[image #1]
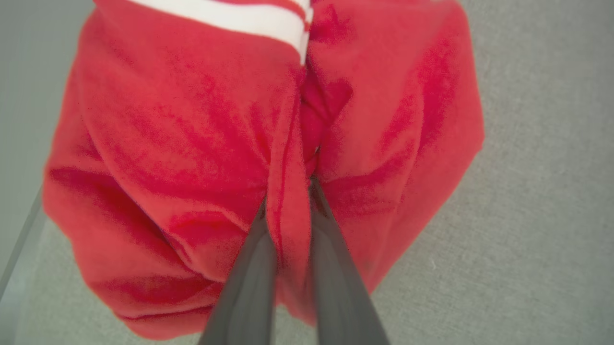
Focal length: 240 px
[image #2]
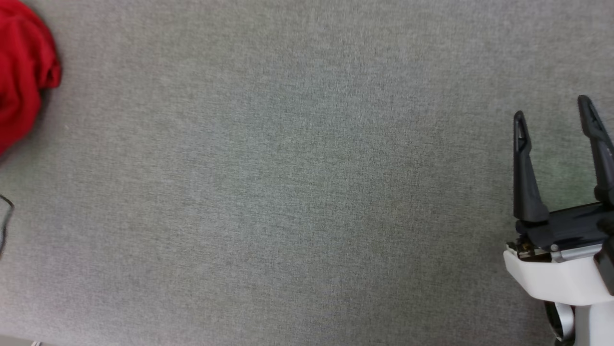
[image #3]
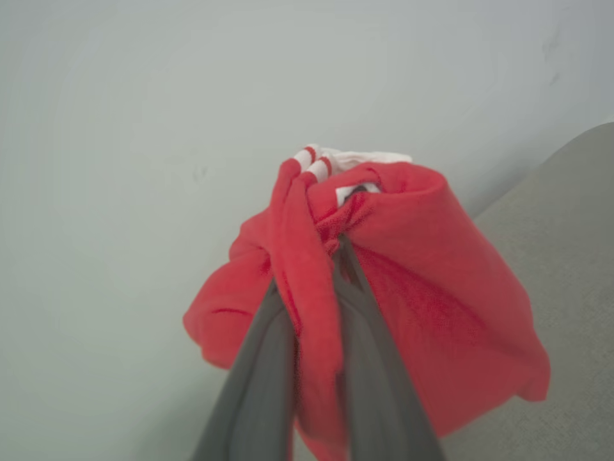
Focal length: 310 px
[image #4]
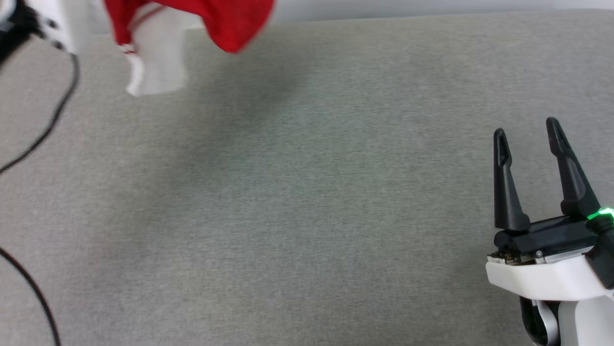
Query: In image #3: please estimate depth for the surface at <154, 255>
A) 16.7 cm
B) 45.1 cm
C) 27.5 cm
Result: B)
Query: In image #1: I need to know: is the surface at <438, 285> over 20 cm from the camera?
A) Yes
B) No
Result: B)
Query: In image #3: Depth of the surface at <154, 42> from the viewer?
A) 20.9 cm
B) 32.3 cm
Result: B)
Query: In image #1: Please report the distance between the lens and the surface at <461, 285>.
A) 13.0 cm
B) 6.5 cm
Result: A)
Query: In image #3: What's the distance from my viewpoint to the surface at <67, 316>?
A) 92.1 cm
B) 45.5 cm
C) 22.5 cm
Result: B)
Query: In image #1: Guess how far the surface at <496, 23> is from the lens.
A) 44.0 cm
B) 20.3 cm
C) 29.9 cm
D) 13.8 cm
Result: D)
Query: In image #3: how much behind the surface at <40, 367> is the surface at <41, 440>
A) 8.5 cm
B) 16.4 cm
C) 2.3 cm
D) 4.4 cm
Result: A)
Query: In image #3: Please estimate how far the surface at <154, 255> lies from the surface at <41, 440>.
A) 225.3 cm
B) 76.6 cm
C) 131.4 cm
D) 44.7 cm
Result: D)
